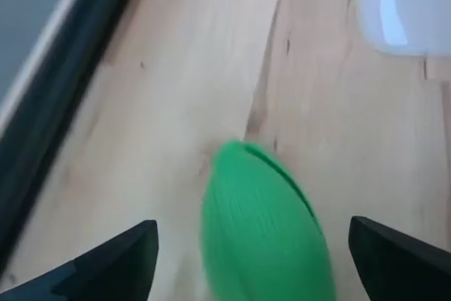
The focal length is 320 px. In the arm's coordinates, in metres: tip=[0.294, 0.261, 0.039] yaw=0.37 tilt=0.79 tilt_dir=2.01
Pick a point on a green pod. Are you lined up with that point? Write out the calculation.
Green pod: pixel (271, 248)
Spot straight below the gripper: (252, 234)
Error right in the picture: about 0.007 m
Error up in the picture: about -0.005 m
Picture right, in the arm's axes = (cos(yaw), sin(yaw)) = (cos(0.37), sin(0.37)) = (0.932, 0.362)
Picture up, in the arm's axes = (-sin(yaw), cos(yaw)) = (-0.362, 0.932)
Move = error right * picture right + error up * picture up = 0.007 * (0.932, 0.362) + (-0.005) * (-0.362, 0.932) = (0.008, -0.002) m
New position = tip + move = (0.294, 0.261) + (0.008, -0.002) = (0.302, 0.259) m
Length of the move = sqrt(0.008^2 + (-0.002)^2) = 0.008 m
Lined up (within 0.02 m)? 0.008 < 0.02, so yes
